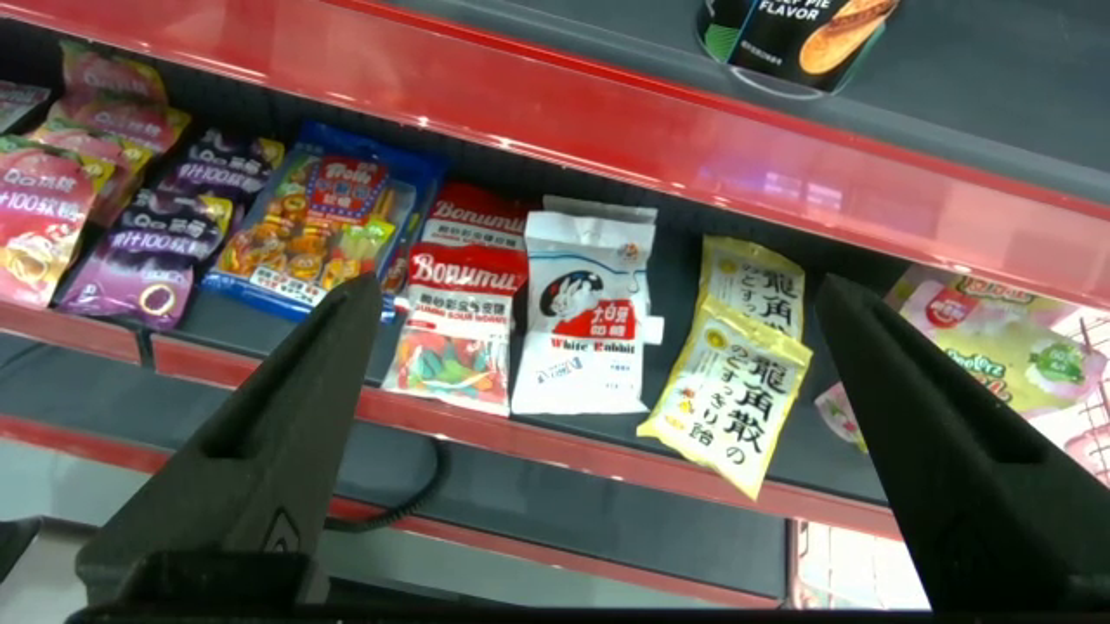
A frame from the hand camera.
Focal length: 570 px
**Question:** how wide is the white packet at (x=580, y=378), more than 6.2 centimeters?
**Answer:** yes

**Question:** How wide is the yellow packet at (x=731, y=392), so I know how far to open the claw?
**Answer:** around 12.7 centimeters

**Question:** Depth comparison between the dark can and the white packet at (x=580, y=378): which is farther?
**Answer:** the white packet

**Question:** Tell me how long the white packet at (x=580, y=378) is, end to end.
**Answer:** around 21.5 centimeters

